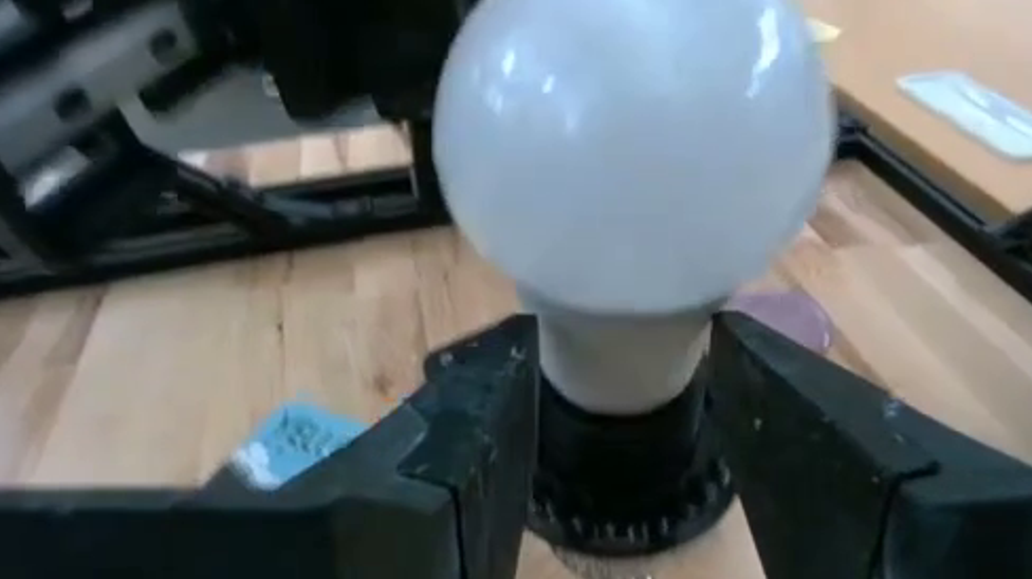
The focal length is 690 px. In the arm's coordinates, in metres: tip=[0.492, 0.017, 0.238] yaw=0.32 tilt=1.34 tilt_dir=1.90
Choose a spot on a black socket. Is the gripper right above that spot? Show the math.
Black socket: pixel (618, 470)
Where the gripper would land: (631, 350)
Offset right in the picture ≈ -0.003 m
Offset up in the picture ≈ -0.008 m
Picture right, in the arm's axes = (cos(yaw), sin(yaw)) = (cos(0.32), sin(0.32)) = (0.949, 0.315)
Picture up, in the arm's axes = (-sin(yaw), cos(yaw)) = (-0.315, 0.949)
Move = offset right · picture right + offset up · picture up = -0.003 · (0.949, 0.315) + (-0.008) · (-0.315, 0.949) = (0.000, -0.009) m
New position = tip + move = (0.492, 0.017) + (0.000, -0.009) = (0.492, 0.008) m
Distance to move = √(0.000² + (-0.009)²) = 0.009 m
Lined up (within 0.02 m)? 0.009 < 0.02, so yes
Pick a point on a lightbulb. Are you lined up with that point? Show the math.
Lightbulb: pixel (629, 123)
Where the gripper would land: (631, 350)
Offset right in the picture ≈ -0.002 m
Offset up in the picture ≈ -0.010 m, ignoring height (the point only appears above the landing spot because of the viewpoint)
Picture right, in the arm's axes = (cos(yaw), sin(yaw)) = (cos(0.32), sin(0.32)) = (0.949, 0.315)
Picture up, in the arm's axes = (-sin(yaw), cos(yaw)) = (-0.315, 0.949)
Move = offset right · picture right + offset up · picture up = -0.002 · (0.949, 0.315) + (-0.010) · (-0.315, 0.949) = (0.001, -0.010) m
New position = tip + move = (0.492, 0.017) + (0.001, -0.010) = (0.493, 0.007) m
Distance to move = √(0.001² + (-0.010)²) = 0.010 m
Lined up (within 0.02 m)? 0.010 < 0.02, so yes
